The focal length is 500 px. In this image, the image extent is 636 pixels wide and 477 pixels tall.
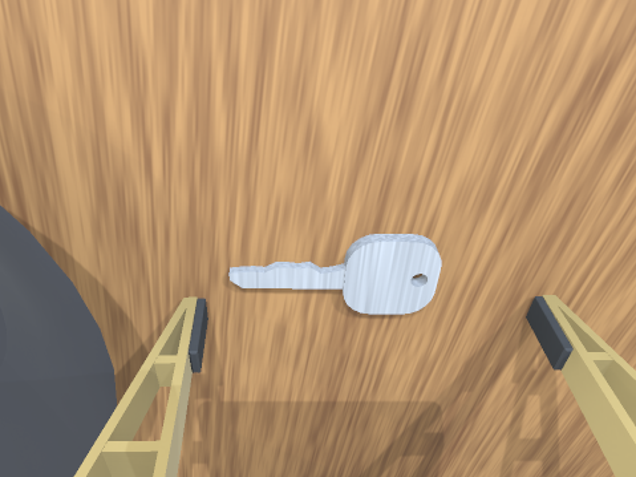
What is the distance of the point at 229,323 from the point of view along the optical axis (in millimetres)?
132

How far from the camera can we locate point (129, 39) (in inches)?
3.55

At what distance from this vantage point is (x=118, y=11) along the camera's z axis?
8.7cm

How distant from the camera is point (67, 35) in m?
0.09

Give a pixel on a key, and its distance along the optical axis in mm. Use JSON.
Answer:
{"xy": [361, 274], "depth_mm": 121}

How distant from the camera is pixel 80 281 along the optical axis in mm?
121

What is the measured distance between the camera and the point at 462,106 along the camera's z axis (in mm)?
102
